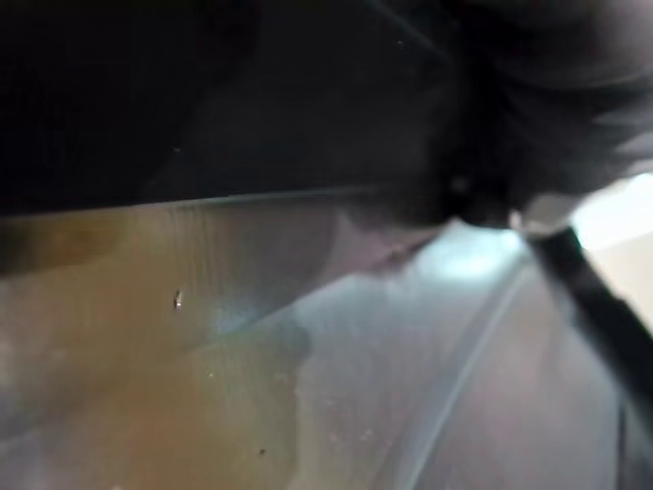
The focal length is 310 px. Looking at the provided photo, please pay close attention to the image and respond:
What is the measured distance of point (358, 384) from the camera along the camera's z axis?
95mm

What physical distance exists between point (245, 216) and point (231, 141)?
17 millimetres

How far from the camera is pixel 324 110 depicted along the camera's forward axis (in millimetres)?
84

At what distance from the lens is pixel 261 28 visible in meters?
0.067

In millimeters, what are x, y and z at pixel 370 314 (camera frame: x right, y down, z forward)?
(12, 21, 106)

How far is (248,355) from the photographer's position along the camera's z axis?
7.5 centimetres

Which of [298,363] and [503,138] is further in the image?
[503,138]

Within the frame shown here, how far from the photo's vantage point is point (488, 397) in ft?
0.447

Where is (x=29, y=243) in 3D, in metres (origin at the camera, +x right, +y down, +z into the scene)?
(-0.049, -0.002, 0.049)

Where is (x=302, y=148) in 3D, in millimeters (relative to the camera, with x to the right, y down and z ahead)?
(-9, -28, 82)

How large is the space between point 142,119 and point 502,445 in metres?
0.164

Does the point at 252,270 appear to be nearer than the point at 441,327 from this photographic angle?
Yes

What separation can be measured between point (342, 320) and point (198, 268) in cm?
4.6

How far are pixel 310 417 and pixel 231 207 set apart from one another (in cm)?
5.8

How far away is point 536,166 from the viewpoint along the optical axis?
0.438 ft

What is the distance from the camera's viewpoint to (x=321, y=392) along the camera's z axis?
8.6cm

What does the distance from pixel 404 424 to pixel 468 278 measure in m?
0.078

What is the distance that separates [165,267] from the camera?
0.064 metres

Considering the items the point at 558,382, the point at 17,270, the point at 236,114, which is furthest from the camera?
the point at 558,382

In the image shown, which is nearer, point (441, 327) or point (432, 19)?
point (432, 19)

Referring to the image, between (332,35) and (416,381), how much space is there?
11.3cm

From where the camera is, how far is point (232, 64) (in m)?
0.065

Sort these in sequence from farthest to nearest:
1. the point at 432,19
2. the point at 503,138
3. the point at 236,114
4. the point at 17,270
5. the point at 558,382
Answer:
the point at 558,382 → the point at 503,138 → the point at 432,19 → the point at 236,114 → the point at 17,270
